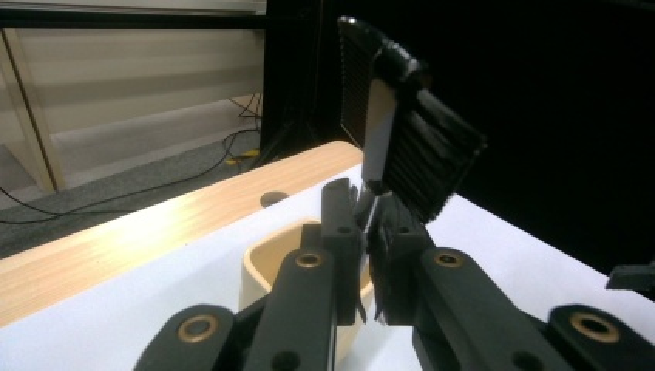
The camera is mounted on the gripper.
distance the flat black brush at pixel (410, 146) and pixel (257, 102)
(Unit: meters) No need to be exact.
=> 2.10 metres.
distance pixel (28, 265) and pixel (230, 285)
(Unit: meters) No need to be exact.
=> 0.20 metres.
distance pixel (587, 249) and pixel (116, 71)
(Unit: meters) No need to be exact.
=> 1.65 metres.
distance pixel (22, 320) and pixel (8, 70)
(Unit: meters) No need to be exact.
=> 1.13 metres.
the depth at the flat black brush at pixel (410, 146)? (Unit: meters) No need to be exact.
=> 0.07 metres.
Compare the depth of pixel (230, 285) and pixel (8, 70); which is closer to the camera?
=> Pixel (230, 285).
What's the depth of pixel (116, 71) in this frame? (Unit: meters) No need to be exact.
=> 1.24 metres.
What distance separates pixel (22, 320) from the camera? (Unit: meters) No need to be exact.
=> 0.27 metres.
